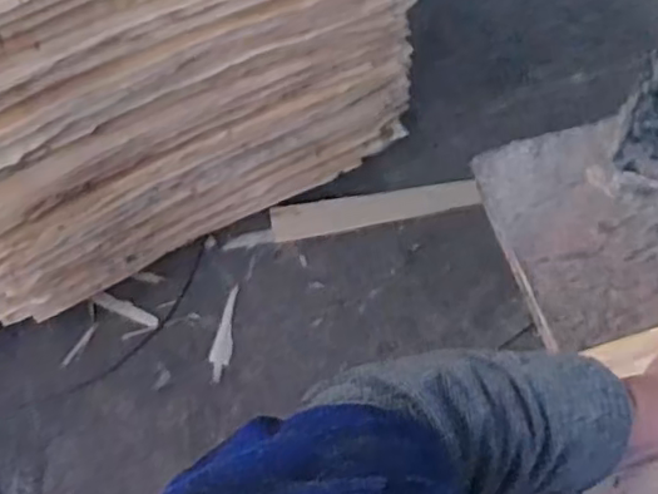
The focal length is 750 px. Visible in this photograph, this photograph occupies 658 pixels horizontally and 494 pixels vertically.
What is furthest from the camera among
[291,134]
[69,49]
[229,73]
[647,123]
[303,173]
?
[303,173]

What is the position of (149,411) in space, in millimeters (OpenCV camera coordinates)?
(-333, 307, 1407)

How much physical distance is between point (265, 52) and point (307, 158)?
309 millimetres

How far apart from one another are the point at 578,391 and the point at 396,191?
1.262m

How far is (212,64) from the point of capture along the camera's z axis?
3.633ft

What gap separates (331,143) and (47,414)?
2.381ft

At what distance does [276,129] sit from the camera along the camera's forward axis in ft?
4.259

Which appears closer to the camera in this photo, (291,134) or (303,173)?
(291,134)

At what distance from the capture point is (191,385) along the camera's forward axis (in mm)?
1455

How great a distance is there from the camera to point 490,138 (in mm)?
1693

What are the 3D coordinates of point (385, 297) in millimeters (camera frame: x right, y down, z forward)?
(112, 100, 1483)

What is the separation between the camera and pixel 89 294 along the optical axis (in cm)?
140.9

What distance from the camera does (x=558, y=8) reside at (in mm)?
1729

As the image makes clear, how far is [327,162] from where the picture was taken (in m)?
1.451

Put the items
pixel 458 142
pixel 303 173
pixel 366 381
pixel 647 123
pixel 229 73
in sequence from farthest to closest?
1. pixel 458 142
2. pixel 303 173
3. pixel 229 73
4. pixel 647 123
5. pixel 366 381

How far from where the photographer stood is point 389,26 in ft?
4.027

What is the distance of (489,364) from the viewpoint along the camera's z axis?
1.329 feet

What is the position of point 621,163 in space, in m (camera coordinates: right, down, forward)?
(0.269, -0.077, 0.686)

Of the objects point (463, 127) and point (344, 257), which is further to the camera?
point (463, 127)

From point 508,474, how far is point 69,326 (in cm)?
123.6

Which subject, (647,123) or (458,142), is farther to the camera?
(458,142)

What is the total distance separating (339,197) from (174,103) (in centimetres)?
55.4

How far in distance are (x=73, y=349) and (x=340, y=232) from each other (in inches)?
22.47
